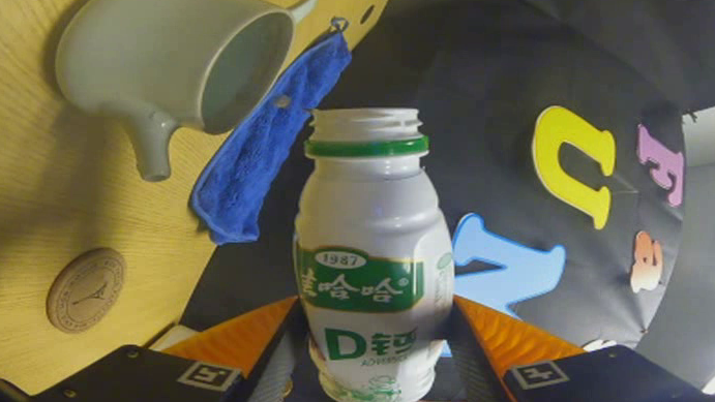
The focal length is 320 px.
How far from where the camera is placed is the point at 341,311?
0.10 m

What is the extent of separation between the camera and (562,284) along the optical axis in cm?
54.9

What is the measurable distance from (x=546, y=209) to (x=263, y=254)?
1.763ft

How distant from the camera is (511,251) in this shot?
536 millimetres

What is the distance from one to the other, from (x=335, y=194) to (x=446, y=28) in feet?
1.96

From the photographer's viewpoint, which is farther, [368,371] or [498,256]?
[498,256]

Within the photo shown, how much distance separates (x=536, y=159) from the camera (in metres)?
0.53

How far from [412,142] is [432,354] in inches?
4.12

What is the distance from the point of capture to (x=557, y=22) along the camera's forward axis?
19.96 inches

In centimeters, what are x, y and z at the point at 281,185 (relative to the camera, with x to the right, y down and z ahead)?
(-11.6, -2.7, 47.4)

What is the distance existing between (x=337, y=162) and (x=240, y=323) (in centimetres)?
8.4

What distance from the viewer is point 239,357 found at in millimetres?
88

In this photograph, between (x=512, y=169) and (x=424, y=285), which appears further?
(x=512, y=169)

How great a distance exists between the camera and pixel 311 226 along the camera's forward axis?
0.10m

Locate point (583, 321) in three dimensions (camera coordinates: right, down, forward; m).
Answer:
(0.575, 0.348, 0.561)

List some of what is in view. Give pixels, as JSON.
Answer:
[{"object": "water bottle", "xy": [373, 267]}]

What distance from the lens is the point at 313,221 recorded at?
0.337 feet
